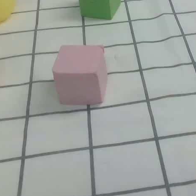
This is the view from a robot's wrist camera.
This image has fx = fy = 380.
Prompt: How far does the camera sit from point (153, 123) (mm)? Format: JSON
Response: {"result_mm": 281}

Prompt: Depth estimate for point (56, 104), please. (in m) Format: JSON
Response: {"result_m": 0.310}

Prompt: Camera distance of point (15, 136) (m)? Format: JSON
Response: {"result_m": 0.291}

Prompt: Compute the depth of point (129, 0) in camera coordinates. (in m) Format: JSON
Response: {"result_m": 0.414}

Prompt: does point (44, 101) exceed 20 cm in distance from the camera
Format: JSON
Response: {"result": true}

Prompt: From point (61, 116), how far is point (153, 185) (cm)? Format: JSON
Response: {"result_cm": 9.5}

